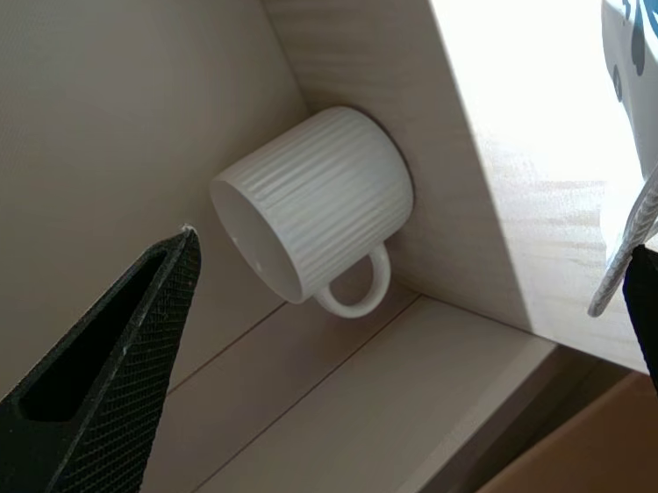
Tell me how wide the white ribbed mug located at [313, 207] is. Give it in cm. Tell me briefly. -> About 12.2 cm, judging by the image.
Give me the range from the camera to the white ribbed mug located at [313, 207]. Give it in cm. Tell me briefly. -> Depth: 32.0 cm.
